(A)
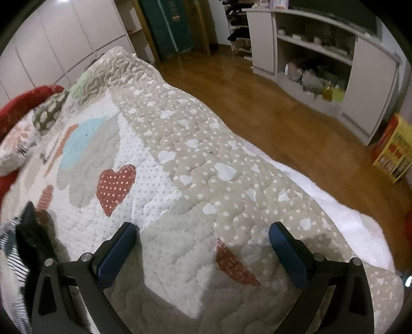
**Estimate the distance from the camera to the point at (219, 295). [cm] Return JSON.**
{"estimate_cm": 6.9}

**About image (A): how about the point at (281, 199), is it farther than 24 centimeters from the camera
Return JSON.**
{"estimate": false}

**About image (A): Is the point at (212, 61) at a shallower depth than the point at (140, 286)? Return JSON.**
{"estimate": false}

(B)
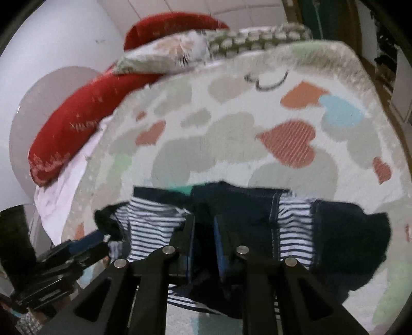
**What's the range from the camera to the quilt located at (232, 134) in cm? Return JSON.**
{"estimate_cm": 25.2}

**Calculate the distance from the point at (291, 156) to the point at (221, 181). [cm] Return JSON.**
{"estimate_cm": 10.4}

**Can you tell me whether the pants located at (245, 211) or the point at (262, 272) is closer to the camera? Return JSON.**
{"estimate": "point at (262, 272)"}

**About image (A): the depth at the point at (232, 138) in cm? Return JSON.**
{"estimate_cm": 13.4}

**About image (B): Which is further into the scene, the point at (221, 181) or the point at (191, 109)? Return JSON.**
{"estimate": "point at (191, 109)"}

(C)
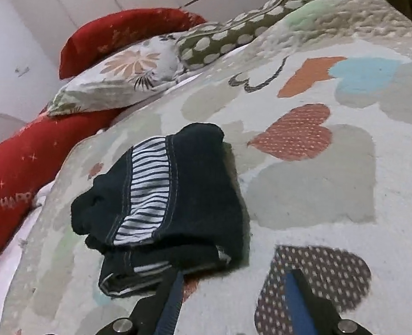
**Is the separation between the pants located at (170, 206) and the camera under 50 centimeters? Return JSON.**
{"estimate": true}

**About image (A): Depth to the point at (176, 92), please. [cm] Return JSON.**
{"estimate_cm": 19.2}

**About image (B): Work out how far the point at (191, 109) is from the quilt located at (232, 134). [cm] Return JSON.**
{"estimate_cm": 14.2}

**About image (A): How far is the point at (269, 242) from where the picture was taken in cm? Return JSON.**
{"estimate_cm": 8.3}

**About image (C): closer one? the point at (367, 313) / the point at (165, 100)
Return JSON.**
{"estimate": "point at (367, 313)"}

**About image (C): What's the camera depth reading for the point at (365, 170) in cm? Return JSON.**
{"estimate_cm": 18.3}

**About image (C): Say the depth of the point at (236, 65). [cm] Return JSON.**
{"estimate_cm": 54.7}

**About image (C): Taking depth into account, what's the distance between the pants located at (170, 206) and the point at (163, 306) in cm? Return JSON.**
{"estimate_cm": 12.9}

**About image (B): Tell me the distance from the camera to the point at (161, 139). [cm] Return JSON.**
{"estimate_cm": 32.4}

